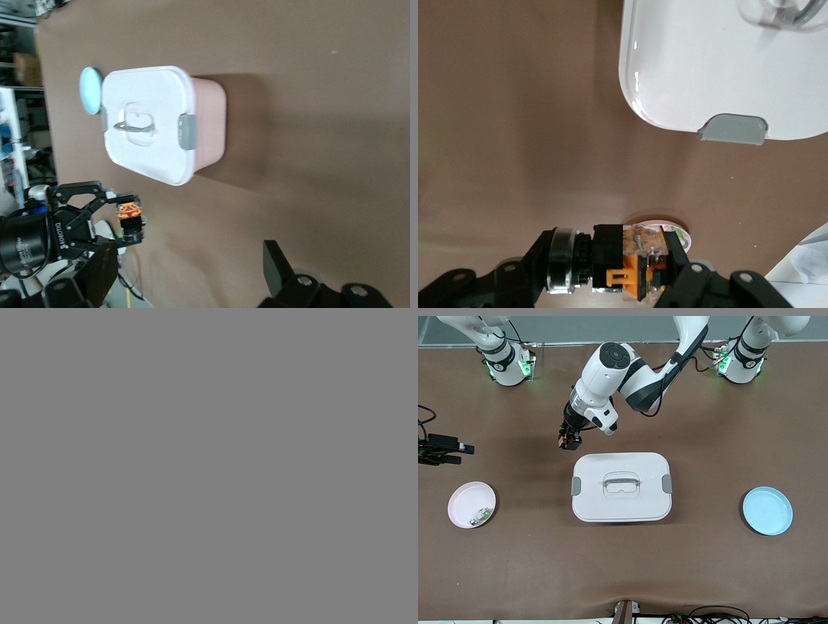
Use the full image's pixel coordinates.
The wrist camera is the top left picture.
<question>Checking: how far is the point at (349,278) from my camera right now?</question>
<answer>~45.4 cm</answer>
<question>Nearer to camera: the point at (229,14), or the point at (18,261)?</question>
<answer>the point at (18,261)</answer>
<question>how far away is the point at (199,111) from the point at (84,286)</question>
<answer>~39.3 cm</answer>
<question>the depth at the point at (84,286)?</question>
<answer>~11.3 cm</answer>
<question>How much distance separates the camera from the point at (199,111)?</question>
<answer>~47.7 cm</answer>
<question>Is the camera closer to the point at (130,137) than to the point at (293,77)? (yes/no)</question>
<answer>no</answer>
